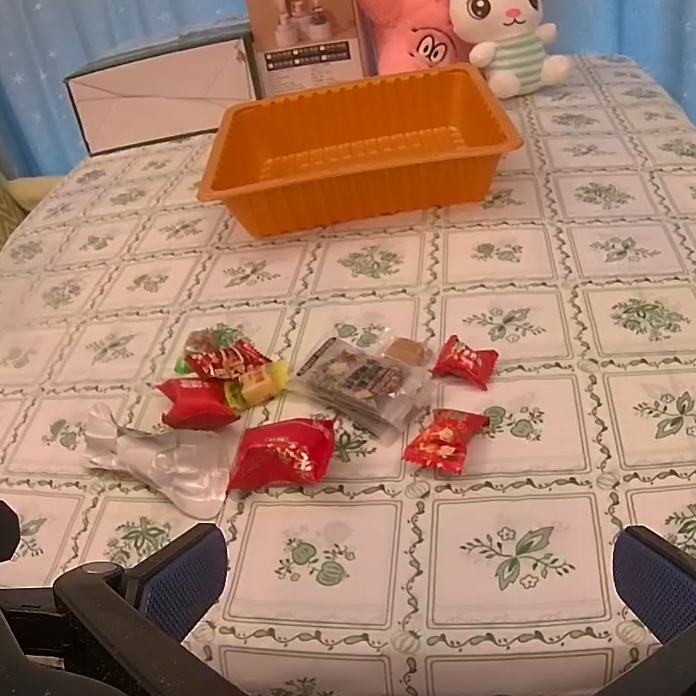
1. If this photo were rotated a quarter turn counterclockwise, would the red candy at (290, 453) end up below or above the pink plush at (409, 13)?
Below.
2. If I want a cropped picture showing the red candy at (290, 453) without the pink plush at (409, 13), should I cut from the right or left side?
Right.
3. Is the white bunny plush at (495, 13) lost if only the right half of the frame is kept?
No.
